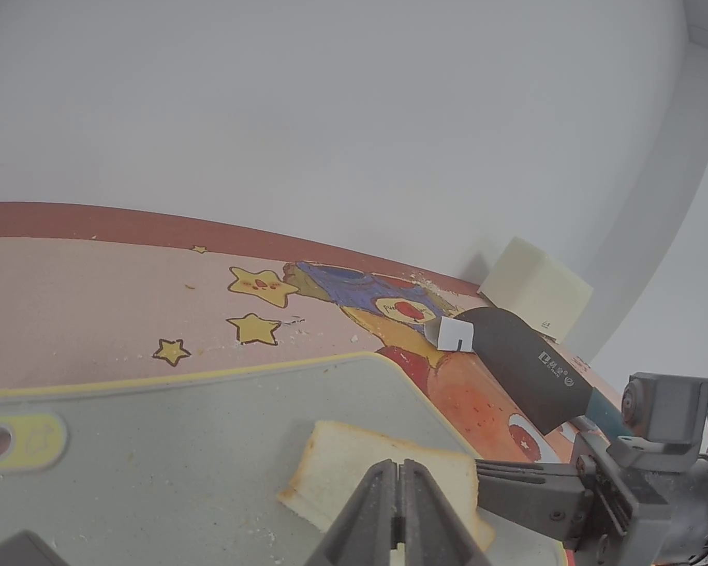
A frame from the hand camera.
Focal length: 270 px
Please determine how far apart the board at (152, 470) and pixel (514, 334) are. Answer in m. About 0.284 meters, straight-line.
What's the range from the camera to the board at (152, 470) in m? Looks like 0.074 meters.
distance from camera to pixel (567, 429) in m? 0.206 meters or so.
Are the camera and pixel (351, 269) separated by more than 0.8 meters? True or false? false
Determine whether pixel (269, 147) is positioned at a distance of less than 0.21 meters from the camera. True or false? false
